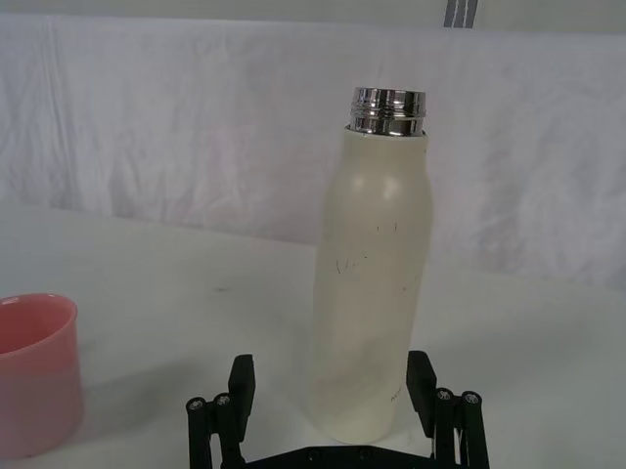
From the lens, the surface at <517, 68> is about 50.1 centimeters away.
Depth comparison of the surface at <293, 118> and the surface at <531, 287>: the farther is the surface at <293, 118>.
The Euclidean distance from the surface at <531, 287> to the surface at <293, 118> measures 40.9 centimeters.
The distance between the lens and the surface at <570, 299> is 47.7 centimeters.
The distance from the camera to the surface at <79, 55> comes out to 61.7 centimeters.
Judging by eye, the surface at <433, 63> is 51.7 centimeters from the camera.
Measured point to point, the surface at <79, 55> and the surface at <517, 68> are 66.2 centimeters apart.
